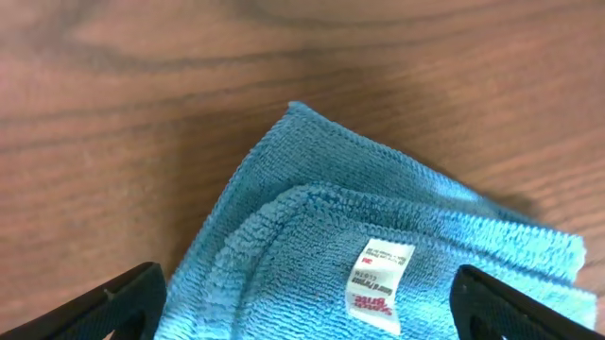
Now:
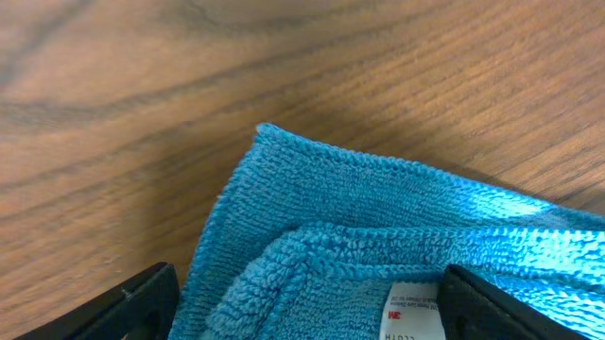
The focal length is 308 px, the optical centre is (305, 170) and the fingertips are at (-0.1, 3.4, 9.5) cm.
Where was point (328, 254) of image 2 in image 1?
[324, 204]
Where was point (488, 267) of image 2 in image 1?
[442, 240]
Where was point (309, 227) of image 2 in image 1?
[314, 184]
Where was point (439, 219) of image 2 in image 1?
[409, 197]
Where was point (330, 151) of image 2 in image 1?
[342, 130]
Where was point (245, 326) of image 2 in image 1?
[255, 247]
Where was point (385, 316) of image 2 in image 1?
[359, 260]
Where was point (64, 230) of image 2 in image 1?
[113, 159]
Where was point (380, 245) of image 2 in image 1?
[364, 205]
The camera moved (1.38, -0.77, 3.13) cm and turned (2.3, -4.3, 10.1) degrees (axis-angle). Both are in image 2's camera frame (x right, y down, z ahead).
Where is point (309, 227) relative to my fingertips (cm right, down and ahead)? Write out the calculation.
In image 1: (314, 184)
Lens distortion: small
Without the rotation = (314, 184) rotated by (-2.3, 4.3, -10.1) degrees = (341, 193)
Disparity in y = 193 - 227 = -34 px
Pixels from centre = 193 - 170 = 23 px
Depth = (focal length * move down - pixels from centre * move ahead) / disparity = (308 * (-0.77) - 23 * 3.13) / (-34) = (-237.16 - 71.99) / (-34) = -309.15 / (-34) = 9.1 cm
Right of the camera = (x - centre x) * depth / focal length = (309 - 305) * 9.1 / 308 = 0.1 cm
Down from the camera = (y - centre y) * depth / focal length = (227 - 170) * 9.1 / 308 = 1.7 cm
Offset = (right, down, depth) - fingertips = (0.1, 1.7, 9.1) - (-0.1, 3.4, 9.5) = (0.2, -1.7, -0.4) cm
Is that point where the fingertips would close? maybe
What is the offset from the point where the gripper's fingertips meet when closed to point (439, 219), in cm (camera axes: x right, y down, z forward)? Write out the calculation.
In image 1: (409, 197)
Lens distortion: small
Without the rotation = (409, 197) rotated by (-2.3, 4.3, -10.1) degrees = (440, 189)
Disparity in y = 189 - 219 = -30 px
Pixels from centre = 189 - 170 = 19 px
Depth = (focal length * move down - pixels from centre * move ahead) / disparity = (308 * (-0.77) - 19 * 3.13) / (-30) = (-237.16 - 59.47) / (-30) = -296.63 / (-30) = 9.9 cm
Right of the camera = (x - centre x) * depth / focal length = (439 - 305) * 9.9 / 308 = 4.3 cm
Down from the camera = (y - centre y) * depth / focal length = (219 - 170) * 9.9 / 308 = 1.6 cm
Offset = (right, down, depth) - fingertips = (4.3, 1.6, 9.9) - (-0.1, 3.4, 9.5) = (4.4, -1.8, 0.4) cm
Is that point where the fingertips would close? maybe
